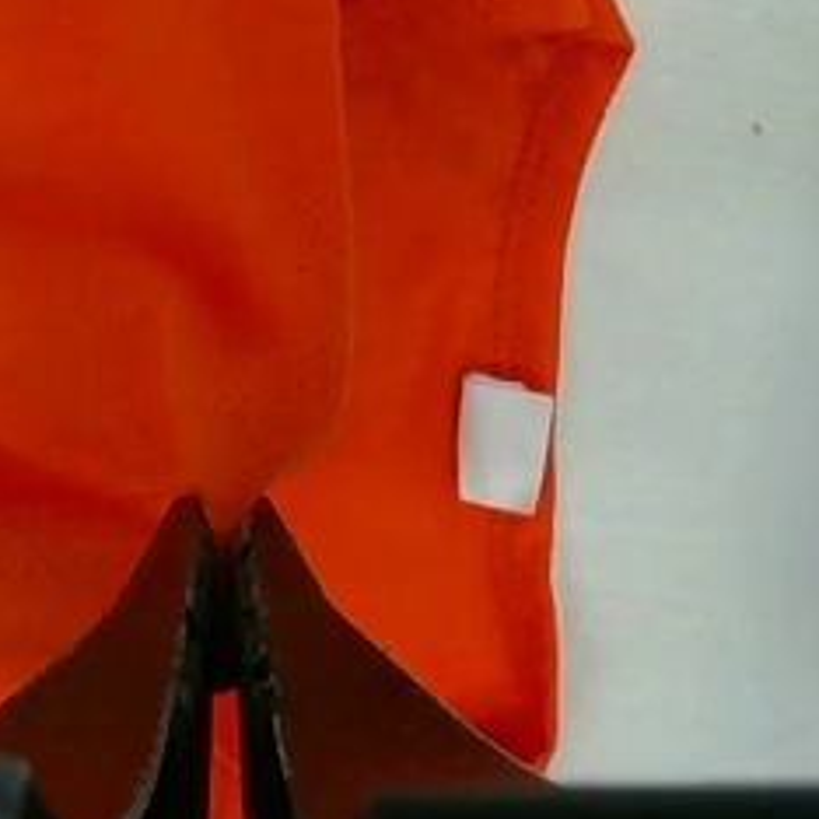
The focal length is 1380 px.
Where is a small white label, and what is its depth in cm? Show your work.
Position in the image: (505, 435)
Edges: (494, 507), (510, 382)
Size in the image = √((510 - 494)² + (507 - 382)²) = 126 px
Actual size ≈ 2.6 cm
Distance = focal length × actual size / size in the image = 1380 × 2.6 / 126 = 28.5 cm
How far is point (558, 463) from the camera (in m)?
0.28
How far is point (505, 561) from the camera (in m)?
0.28
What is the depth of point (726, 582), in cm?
29.1
